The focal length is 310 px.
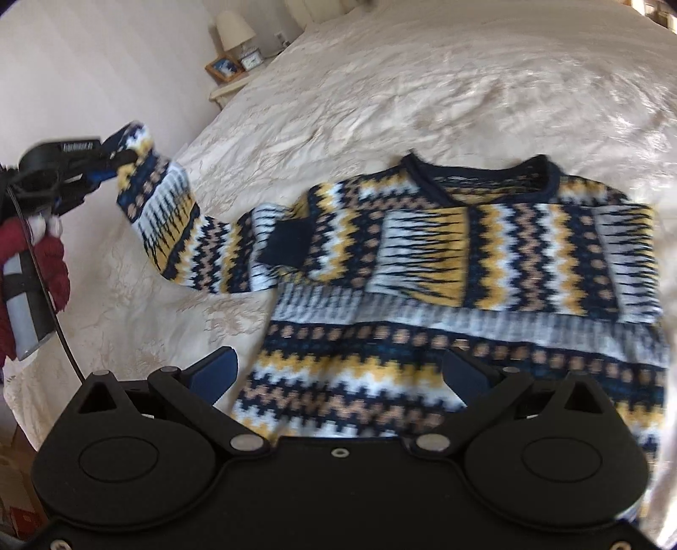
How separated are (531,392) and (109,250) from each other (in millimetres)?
732

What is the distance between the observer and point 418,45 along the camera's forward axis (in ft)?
2.20

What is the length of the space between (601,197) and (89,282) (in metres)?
0.86

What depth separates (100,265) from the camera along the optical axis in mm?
522

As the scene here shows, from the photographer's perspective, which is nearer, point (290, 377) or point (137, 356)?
point (290, 377)

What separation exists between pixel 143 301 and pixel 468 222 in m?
0.48

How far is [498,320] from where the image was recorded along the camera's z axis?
236mm

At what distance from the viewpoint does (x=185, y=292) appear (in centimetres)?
40.2

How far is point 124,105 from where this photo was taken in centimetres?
106.0

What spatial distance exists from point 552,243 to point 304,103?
2.011ft

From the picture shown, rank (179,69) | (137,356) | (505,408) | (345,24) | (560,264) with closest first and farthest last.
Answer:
(505,408)
(560,264)
(137,356)
(345,24)
(179,69)

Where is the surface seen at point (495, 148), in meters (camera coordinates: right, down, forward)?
(0.199, -0.167, 0.350)

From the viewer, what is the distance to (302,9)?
1.20 meters

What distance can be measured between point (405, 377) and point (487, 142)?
0.32 m

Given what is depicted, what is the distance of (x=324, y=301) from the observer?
1.021 feet

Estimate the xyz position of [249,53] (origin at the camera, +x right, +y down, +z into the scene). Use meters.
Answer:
(-0.534, -1.281, 1.410)

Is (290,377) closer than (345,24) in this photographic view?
Yes

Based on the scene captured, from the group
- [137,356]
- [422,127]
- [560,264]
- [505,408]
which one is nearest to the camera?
[505,408]

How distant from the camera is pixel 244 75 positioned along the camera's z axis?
140.7cm

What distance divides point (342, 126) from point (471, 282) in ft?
1.24

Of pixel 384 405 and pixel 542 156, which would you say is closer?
pixel 384 405

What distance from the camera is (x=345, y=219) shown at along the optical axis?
0.35 meters

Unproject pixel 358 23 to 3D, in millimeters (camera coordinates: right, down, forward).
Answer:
(62, -1027, 969)
